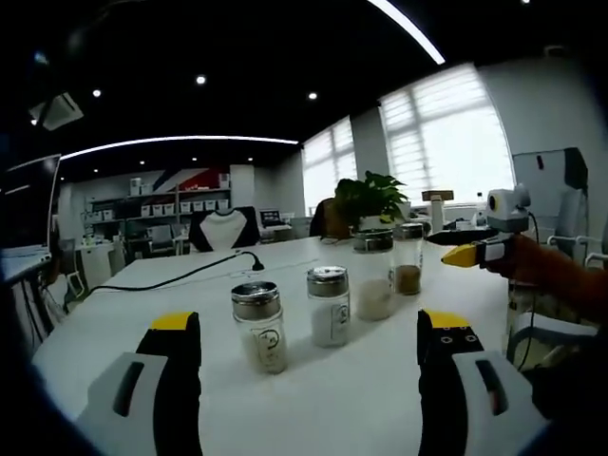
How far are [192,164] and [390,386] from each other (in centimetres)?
570.3

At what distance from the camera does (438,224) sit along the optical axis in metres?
0.975

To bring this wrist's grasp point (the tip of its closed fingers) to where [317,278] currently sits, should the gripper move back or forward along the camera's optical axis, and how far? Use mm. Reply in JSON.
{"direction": "forward", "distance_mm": 77}

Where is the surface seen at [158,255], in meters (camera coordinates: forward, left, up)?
(3.202, 3.115, -0.571)

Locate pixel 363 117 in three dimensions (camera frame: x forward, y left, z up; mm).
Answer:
(2870, -877, 1814)

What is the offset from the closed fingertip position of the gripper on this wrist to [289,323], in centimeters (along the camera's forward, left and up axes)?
(13.9, 2.8, -8.8)

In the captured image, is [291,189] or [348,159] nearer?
[348,159]

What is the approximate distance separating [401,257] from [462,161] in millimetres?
2317

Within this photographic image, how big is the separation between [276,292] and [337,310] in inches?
2.79

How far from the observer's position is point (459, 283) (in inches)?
11.96

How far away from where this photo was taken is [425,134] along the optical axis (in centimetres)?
209.2

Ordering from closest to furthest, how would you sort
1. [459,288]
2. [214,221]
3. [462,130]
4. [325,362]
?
[325,362]
[459,288]
[214,221]
[462,130]

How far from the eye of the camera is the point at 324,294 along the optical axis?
19.7cm

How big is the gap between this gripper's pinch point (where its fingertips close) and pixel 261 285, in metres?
0.069

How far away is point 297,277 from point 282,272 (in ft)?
0.240

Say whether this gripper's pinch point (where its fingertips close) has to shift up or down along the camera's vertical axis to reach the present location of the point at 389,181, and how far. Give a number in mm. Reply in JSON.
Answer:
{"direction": "up", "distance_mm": 284}

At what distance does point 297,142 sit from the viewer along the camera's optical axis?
13.570 ft

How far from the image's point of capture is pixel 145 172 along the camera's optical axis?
3.727 metres

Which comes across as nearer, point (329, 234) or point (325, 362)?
point (325, 362)

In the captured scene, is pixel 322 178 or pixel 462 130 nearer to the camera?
pixel 462 130

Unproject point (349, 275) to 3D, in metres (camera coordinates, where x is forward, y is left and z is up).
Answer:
(0.481, -0.096, -0.119)

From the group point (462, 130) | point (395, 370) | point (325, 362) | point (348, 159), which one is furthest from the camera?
point (348, 159)

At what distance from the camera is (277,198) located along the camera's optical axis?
5686 millimetres

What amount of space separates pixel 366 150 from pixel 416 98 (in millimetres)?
1194

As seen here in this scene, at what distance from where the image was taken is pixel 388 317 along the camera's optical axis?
0.249m

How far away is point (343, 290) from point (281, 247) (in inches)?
34.18

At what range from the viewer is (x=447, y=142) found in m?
1.853
